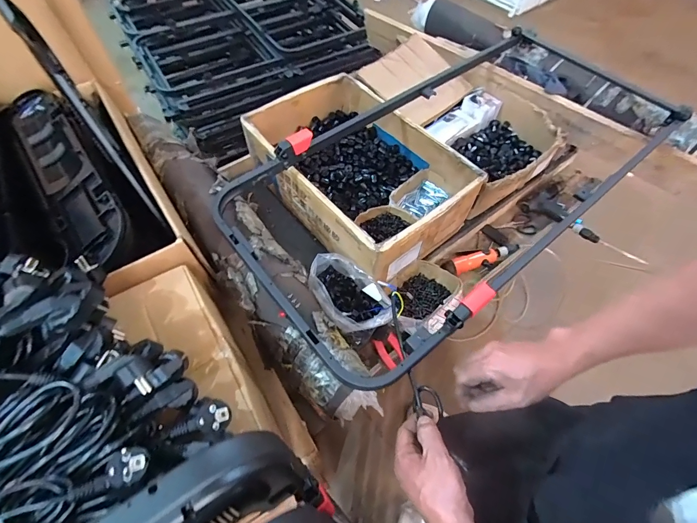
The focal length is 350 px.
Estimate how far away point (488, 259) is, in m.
0.885
